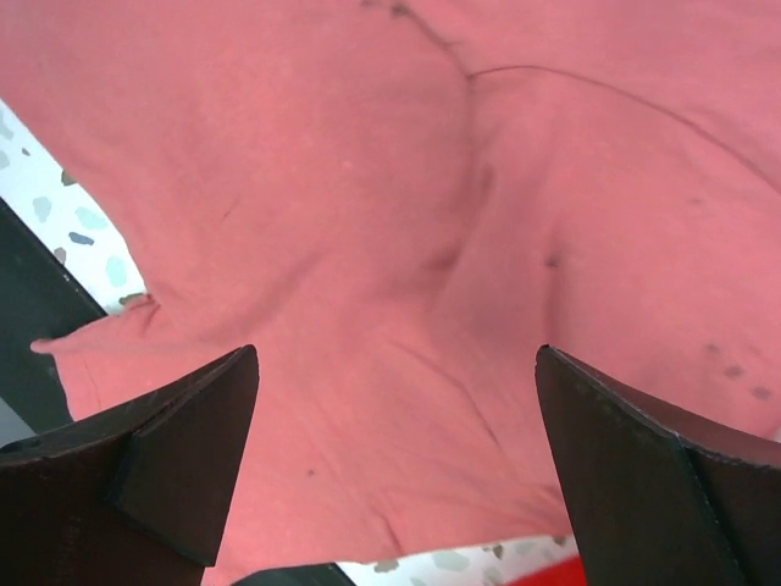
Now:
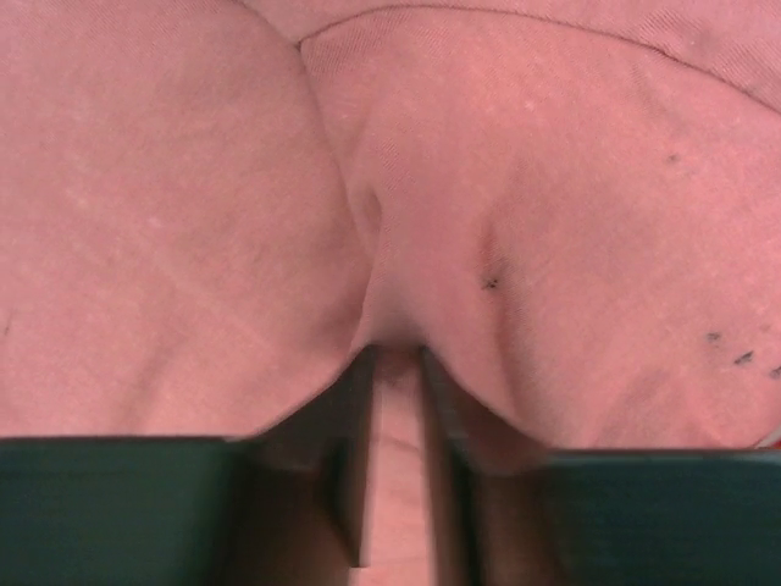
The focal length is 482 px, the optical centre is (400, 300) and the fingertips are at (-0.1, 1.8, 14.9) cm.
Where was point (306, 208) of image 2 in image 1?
[443, 177]
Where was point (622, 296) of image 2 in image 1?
[646, 297]
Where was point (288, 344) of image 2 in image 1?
[400, 270]
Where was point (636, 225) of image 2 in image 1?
[663, 244]
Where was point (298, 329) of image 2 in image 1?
[411, 259]
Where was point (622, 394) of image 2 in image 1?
[634, 379]
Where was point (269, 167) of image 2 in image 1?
[429, 147]
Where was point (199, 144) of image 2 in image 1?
[392, 123]
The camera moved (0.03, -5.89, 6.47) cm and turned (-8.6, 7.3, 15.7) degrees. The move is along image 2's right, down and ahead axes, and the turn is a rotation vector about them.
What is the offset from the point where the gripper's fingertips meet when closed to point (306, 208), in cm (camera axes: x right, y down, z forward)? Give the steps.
Match in image 1: (443, 177)
Lens distortion: small
Corrected for the turn = (443, 177) rotated by (8.6, -7.3, -15.7) degrees = (336, 98)
Parallax in y = 98 - 208 = -110 px
Pixels from centre = 98 - 300 = -202 px
Depth = (focal length * move down - pixels from centre * move ahead) / parallax = (482 * (-5.89) - (-202) * 6.47) / (-110) = (-2838.98 - (-1306.94)) / (-110) = -1532.04 / (-110) = 13.9 cm
Right of the camera = (x - centre x) * depth / focal length = (306 - 400) * 13.9 / 482 = -2.7 cm
Down from the camera = (y - centre y) * depth / focal length = (208 - 300) * 13.9 / 482 = -2.7 cm
Offset = (right, down, depth) - fingertips = (-2.7, -2.7, 13.9) - (-0.1, 1.8, 14.9) = (-2.6, -4.5, -1.0) cm
Between the fingers? no
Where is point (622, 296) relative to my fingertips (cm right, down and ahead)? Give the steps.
Match in image 1: (646, 297)
Lens distortion: small
Corrected for the turn = (646, 297) rotated by (8.6, -7.3, -15.7) degrees = (559, 170)
Parallax in y = 170 - 296 = -126 px
Pixels from centre = 170 - 300 = -130 px
Depth = (focal length * move down - pixels from centre * move ahead) / parallax = (482 * (-5.89) - (-130) * 6.47) / (-126) = (-2838.98 - (-841.1)) / (-126) = -1997.88 / (-126) = 15.9 cm
Right of the camera = (x - centre x) * depth / focal length = (622 - 400) * 15.9 / 482 = 7.3 cm
Down from the camera = (y - centre y) * depth / focal length = (296 - 300) * 15.9 / 482 = -0.1 cm
Offset = (right, down, depth) - fingertips = (7.3, -0.1, 15.9) - (-0.1, 1.8, 14.9) = (7.4, -1.9, 1.0) cm
Between the fingers? no
